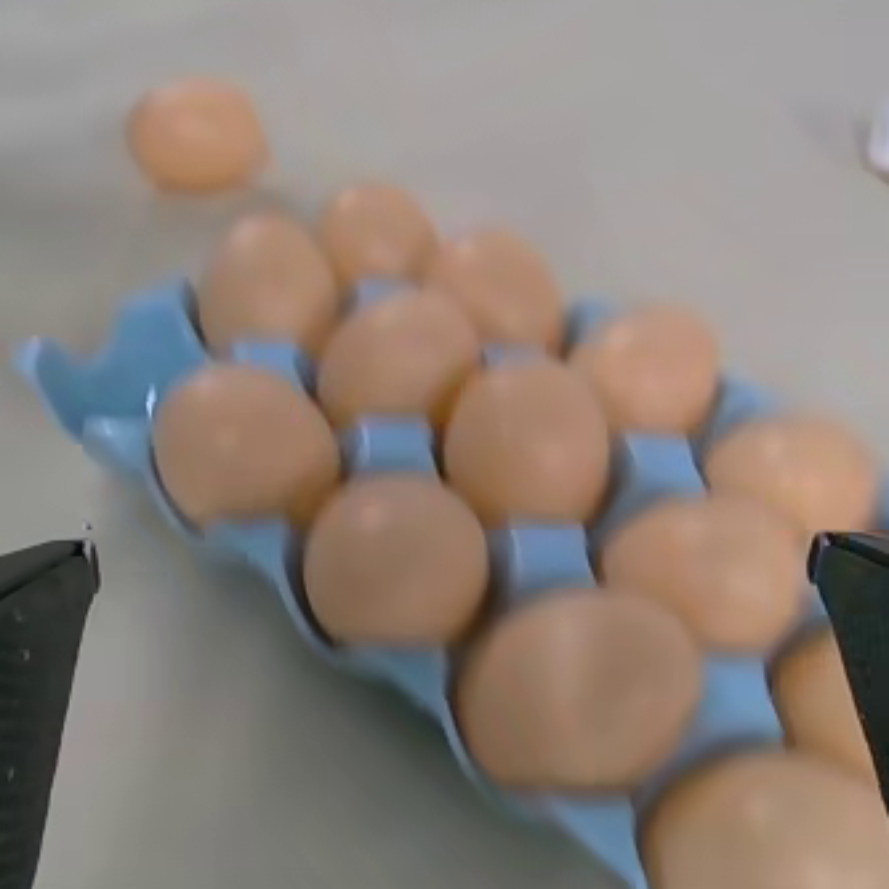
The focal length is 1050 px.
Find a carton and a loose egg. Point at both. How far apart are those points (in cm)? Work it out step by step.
Carton: pixel (131, 368), depth ≈ 29.0 cm
Loose egg: pixel (195, 129), depth ≈ 37.8 cm
Difference in the image plane ≈ 9.6 cm
Depth difference = 37.8 - 29.0 = 8.8 cm
Straight-line distance = √(difference in the image plane² + depth difference²) = √(9.6² + 8.8²) = 13.0 cm
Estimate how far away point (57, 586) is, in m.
0.091
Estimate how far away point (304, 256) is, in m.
0.295
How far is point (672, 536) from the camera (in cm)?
22.8
